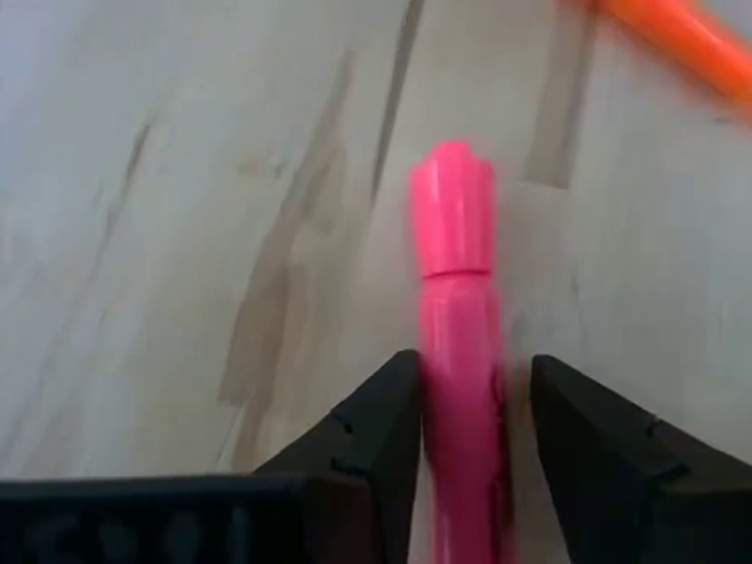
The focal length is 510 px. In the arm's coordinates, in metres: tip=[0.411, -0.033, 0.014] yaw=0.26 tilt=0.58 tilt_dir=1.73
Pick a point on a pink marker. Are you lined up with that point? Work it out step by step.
Pink marker: pixel (458, 298)
Spot straight below the gripper: (482, 375)
Gap right in the image ≈ -0.007 m
Gap up in the image ≈ 0.014 m
Image right, in the arm's axes = (cos(yaw), sin(yaw)) = (cos(0.26), sin(0.26)) = (0.966, 0.257)
Image up, in the arm's axes = (-sin(yaw), cos(yaw)) = (-0.257, 0.966)
Move = gap right * image right + gap up * image up = -0.007 * (0.966, 0.257) + 0.014 * (-0.257, 0.966) = (-0.010, 0.012) m
New position = tip + move = (0.411, -0.033) + (-0.010, 0.012) = (0.401, -0.021) m
Distance to move = sqrt((-0.010)^2 + 0.012^2) = 0.016 m
Lined up (within 0.02 m)? 0.016 < 0.02, so yes
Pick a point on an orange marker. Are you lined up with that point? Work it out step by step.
Orange marker: pixel (699, 47)
Spot straight below the gripper: (482, 375)
Gap right in the image ≈ 0.052 m
Gap up in the image ≈ 0.075 m
Image right, in the arm's axes = (cos(yaw), sin(yaw)) = (cos(0.26), sin(0.26)) = (0.966, 0.257)
Image up, in the arm's axes = (-sin(yaw), cos(yaw)) = (-0.257, 0.966)
Move = gap right * image right + gap up * image up = 0.052 * (0.966, 0.257) + 0.075 * (-0.257, 0.966) = (0.031, 0.086) m
New position = tip + move = (0.411, -0.033) + (0.031, 0.086) = (0.442, 0.053) m
Distance to move = sqrt(0.031^2 + 0.086^2) = 0.091 m
Lined up (within 0.02 m)? 0.091 >= 0.02, so no
